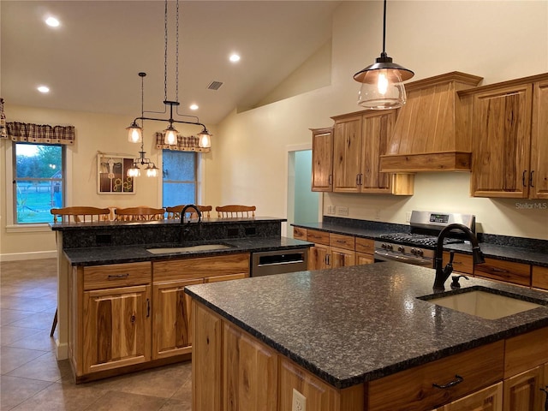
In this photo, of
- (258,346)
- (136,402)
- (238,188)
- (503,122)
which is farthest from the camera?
(238,188)

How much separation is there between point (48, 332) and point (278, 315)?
10.3 ft

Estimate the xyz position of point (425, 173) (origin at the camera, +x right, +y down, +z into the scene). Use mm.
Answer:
(1584, -337, 4223)

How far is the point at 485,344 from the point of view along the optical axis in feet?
4.31

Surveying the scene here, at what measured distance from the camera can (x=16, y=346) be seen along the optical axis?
3363 mm

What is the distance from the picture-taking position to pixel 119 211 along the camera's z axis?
4.27m

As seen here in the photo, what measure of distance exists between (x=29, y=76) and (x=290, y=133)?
397 cm

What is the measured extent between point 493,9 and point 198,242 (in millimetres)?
3345

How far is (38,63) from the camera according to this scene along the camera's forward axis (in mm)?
5664

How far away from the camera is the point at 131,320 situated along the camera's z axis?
2.79 meters

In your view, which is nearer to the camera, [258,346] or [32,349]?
[258,346]

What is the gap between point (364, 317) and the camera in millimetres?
1467

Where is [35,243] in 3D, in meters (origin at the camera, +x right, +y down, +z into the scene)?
(-4.21, 0.67, 7.11)

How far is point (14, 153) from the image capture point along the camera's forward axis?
22.6ft

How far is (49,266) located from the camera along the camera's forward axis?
650 cm

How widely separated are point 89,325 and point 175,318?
581 millimetres

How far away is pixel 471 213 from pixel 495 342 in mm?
2724

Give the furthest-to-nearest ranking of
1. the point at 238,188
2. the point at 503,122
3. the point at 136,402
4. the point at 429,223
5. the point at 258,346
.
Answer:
the point at 238,188
the point at 429,223
the point at 503,122
the point at 136,402
the point at 258,346

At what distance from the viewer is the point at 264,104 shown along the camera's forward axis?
757 cm

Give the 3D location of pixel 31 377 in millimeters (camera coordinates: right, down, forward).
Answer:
(-1712, 1211, 2842)

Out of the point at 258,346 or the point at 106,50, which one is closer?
the point at 258,346

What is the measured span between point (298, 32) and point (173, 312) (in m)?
4.39

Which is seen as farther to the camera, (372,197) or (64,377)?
(372,197)
